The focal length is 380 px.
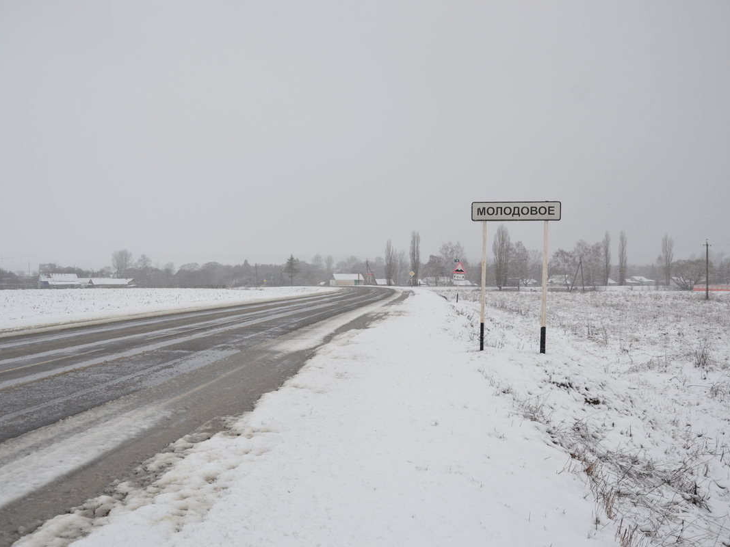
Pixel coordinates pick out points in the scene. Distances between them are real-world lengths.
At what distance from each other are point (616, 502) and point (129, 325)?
14.6 meters

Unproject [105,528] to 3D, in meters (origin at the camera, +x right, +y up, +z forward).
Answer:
(-1.83, -1.81, 2.59)

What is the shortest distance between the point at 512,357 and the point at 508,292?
2041 inches

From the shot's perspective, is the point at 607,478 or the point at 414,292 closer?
the point at 607,478

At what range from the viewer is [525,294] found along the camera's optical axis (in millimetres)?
52286

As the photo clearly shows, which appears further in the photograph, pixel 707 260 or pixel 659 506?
pixel 707 260

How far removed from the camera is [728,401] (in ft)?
29.5

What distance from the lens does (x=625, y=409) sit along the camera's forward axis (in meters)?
7.80

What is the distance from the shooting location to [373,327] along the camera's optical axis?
13304 millimetres

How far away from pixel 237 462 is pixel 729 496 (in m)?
6.84

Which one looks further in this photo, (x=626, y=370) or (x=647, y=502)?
(x=626, y=370)

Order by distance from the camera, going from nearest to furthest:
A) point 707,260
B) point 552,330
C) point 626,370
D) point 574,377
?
point 574,377, point 626,370, point 552,330, point 707,260

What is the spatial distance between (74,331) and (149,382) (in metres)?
7.91

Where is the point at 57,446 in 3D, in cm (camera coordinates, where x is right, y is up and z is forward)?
(-325, -184, 386)

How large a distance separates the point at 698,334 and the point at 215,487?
19.8 meters

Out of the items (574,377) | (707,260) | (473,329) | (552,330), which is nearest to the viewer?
(574,377)

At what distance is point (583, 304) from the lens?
31804 mm

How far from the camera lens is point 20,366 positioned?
718 cm

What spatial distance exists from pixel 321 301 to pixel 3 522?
2359cm

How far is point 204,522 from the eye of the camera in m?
2.72

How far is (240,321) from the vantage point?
47.8ft

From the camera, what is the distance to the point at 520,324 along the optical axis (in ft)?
59.7

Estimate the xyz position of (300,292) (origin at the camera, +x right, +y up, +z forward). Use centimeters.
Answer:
(-753, -225, 4361)
